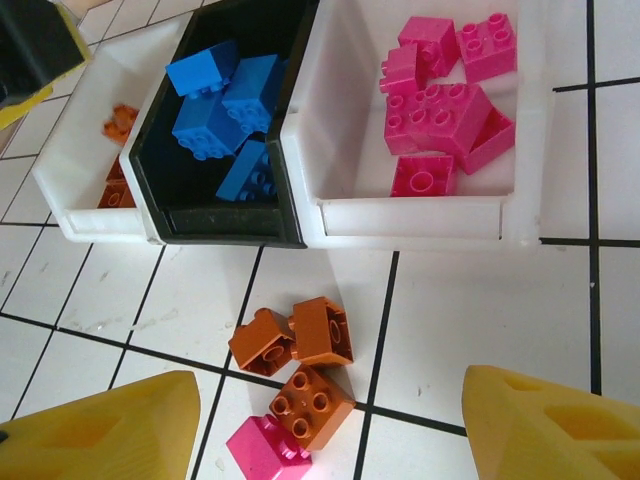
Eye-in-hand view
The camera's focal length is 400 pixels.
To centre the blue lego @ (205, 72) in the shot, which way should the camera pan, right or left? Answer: left
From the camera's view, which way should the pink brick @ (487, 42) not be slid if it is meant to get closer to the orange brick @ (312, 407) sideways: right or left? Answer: right
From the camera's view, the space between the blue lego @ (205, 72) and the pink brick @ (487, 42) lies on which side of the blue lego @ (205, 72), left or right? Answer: right
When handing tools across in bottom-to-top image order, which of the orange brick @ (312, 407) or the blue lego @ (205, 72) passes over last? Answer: the blue lego
